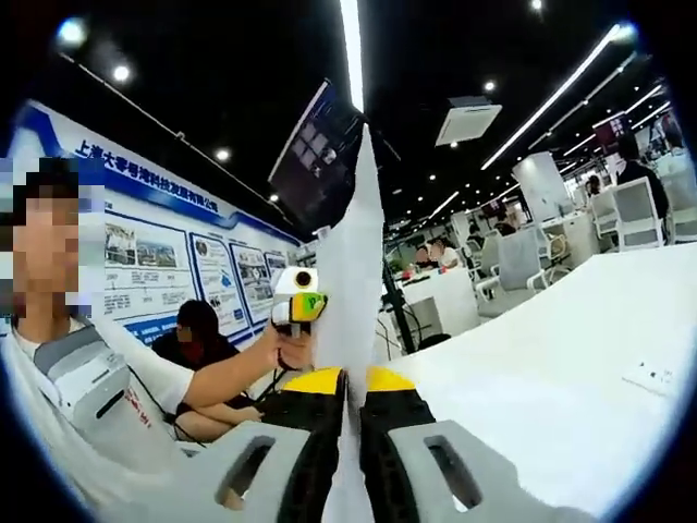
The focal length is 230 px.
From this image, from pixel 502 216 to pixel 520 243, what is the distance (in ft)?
9.855

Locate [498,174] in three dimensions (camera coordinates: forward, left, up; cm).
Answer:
(472.9, -389.0, 234.2)

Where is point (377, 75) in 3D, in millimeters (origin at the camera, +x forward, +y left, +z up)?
(1822, -302, 2019)

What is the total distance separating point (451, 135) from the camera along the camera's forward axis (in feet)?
8.926

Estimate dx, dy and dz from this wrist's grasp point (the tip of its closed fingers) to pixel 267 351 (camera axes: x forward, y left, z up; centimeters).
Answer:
(20.5, 14.2, -8.3)

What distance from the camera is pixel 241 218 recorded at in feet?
10.364

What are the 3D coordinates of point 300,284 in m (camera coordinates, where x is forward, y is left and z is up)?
(0.322, 0.070, -0.029)

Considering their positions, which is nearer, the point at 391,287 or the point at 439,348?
the point at 439,348

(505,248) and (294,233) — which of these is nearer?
(505,248)

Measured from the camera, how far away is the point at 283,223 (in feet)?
16.755

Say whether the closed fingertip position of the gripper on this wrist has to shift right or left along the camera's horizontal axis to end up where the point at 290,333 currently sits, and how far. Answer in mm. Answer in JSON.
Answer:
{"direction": "left", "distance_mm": 91}

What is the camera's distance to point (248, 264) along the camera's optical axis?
2976mm

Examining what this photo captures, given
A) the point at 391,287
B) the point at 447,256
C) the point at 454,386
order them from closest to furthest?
1. the point at 454,386
2. the point at 391,287
3. the point at 447,256

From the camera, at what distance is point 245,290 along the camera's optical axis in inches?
104.08

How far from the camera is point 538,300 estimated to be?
0.490 m

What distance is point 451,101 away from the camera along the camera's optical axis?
6.836 feet

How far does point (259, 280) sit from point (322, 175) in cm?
268.8

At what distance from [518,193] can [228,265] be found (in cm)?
663.3

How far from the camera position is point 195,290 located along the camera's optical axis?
1716 millimetres

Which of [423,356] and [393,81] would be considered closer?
[423,356]

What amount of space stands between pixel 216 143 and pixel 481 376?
301.5 centimetres

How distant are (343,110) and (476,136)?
3402 mm

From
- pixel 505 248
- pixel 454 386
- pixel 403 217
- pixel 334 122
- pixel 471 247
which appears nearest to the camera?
pixel 454 386

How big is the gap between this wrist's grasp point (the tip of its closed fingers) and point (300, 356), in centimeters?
19.9

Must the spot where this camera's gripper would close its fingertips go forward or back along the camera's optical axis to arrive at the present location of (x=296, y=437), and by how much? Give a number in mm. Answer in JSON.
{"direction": "back", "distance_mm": 64}

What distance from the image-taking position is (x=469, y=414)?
0.781ft

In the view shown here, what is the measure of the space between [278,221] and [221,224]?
240.3 centimetres
